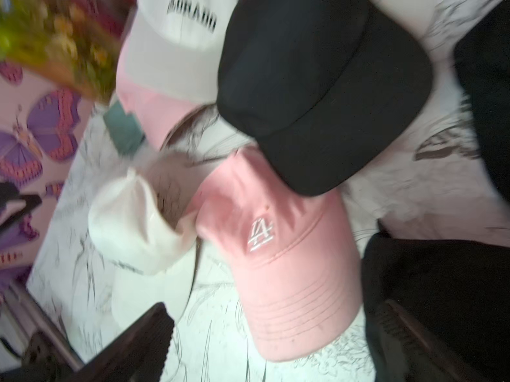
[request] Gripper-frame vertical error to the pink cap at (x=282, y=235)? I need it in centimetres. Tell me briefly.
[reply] Move the gripper 3.7 cm down.
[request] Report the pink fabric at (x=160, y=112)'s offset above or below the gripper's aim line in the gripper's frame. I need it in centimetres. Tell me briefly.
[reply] Jog 3.8 cm up.
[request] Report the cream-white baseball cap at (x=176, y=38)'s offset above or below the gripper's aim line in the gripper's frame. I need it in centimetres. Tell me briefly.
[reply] Jog 13.0 cm up.
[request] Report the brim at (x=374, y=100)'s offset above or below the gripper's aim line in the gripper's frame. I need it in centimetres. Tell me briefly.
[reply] Jog 6.8 cm up.
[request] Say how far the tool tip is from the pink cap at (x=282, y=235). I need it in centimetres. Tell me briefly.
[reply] About 10.7 cm straight-line.
